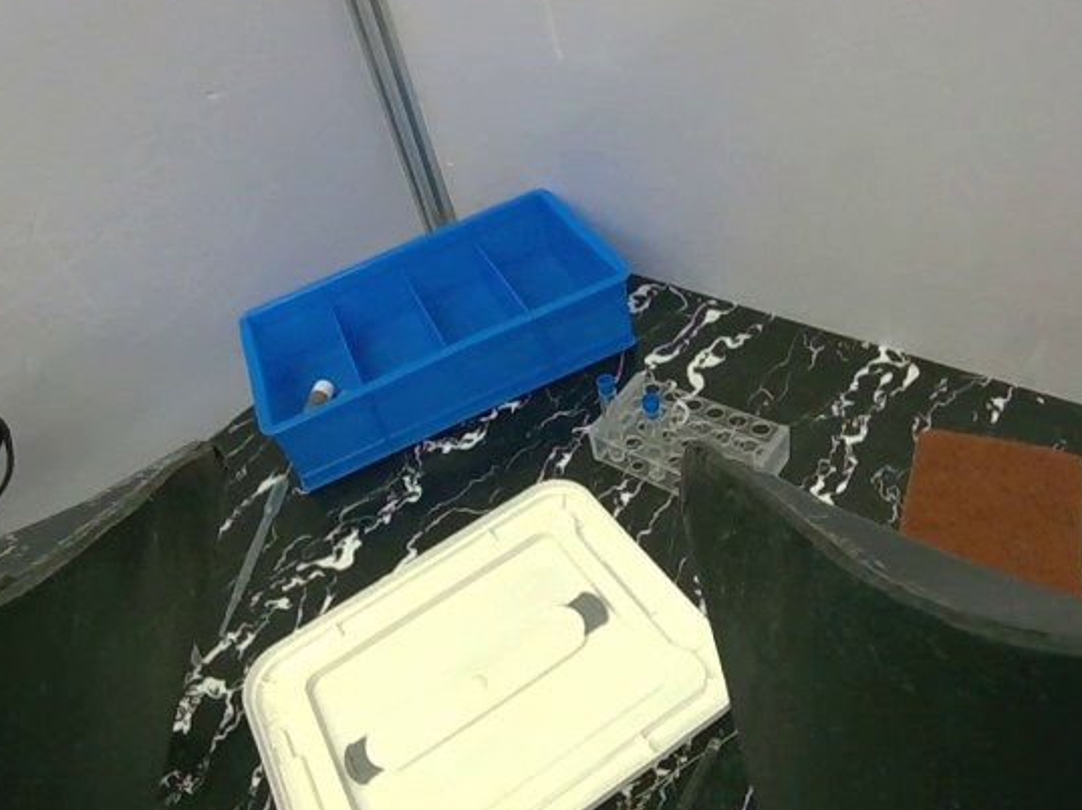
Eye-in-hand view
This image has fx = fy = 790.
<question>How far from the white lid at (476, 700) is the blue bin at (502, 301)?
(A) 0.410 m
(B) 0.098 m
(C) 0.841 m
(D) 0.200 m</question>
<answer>(A)</answer>
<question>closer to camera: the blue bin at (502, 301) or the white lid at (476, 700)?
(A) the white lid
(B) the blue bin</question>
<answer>(A)</answer>
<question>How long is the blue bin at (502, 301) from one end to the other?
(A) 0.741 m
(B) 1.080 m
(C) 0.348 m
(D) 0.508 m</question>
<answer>(C)</answer>
